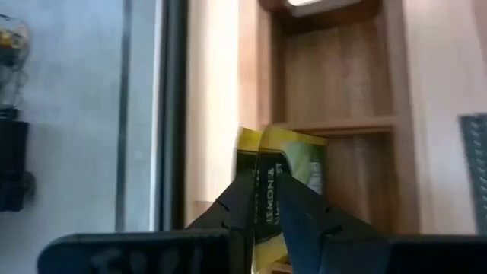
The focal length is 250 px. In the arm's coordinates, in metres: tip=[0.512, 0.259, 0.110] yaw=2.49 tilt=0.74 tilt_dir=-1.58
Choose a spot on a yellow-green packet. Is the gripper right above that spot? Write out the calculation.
Yellow-green packet: pixel (293, 164)
Spot straight below the gripper: (268, 182)
Offset right in the picture ≈ 0.006 m
Offset up in the picture ≈ 0.009 m
Picture right, in the arm's axes = (cos(yaw), sin(yaw)) = (cos(2.49), sin(2.49)) = (-0.795, 0.606)
Picture up, in the arm's axes = (-sin(yaw), cos(yaw)) = (-0.606, -0.795)
Move = offset right · picture right + offset up · picture up = 0.006 · (-0.795, 0.606) + 0.009 · (-0.606, -0.795) = (-0.010, -0.004) m
New position = tip + move = (0.512, 0.259) + (-0.010, -0.004) = (0.502, 0.255) m
Length of the move = √((-0.010)² + (-0.004)²) = 0.011 m
Lined up (within 0.02 m)? 0.011 < 0.02, so yes
